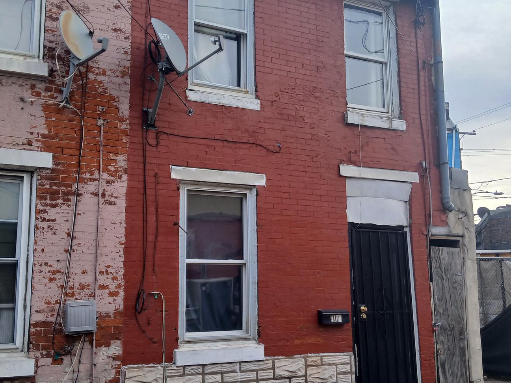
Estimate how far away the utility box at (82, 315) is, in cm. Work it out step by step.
Edge pixels: (80, 300), (80, 333)
Real size ≈ 31.3 cm
Apparent size = 333 − 300 = 33 px
Focal length ≈ 610 px
Distance = focal length × real size / apparent size = 610 × 31.3 / 33 = 578.6 cm
